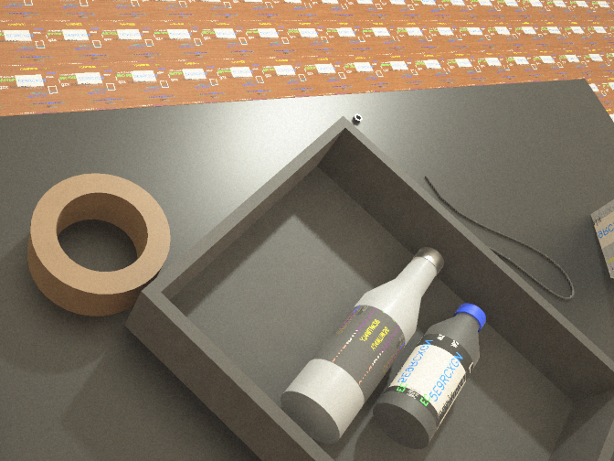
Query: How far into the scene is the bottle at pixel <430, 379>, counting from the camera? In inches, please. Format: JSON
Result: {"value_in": 23.3}
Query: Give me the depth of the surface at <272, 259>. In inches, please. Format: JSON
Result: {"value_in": 25.6}
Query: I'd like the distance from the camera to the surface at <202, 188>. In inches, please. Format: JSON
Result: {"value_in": 26.0}
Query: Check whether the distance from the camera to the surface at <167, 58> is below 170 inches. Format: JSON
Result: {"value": true}
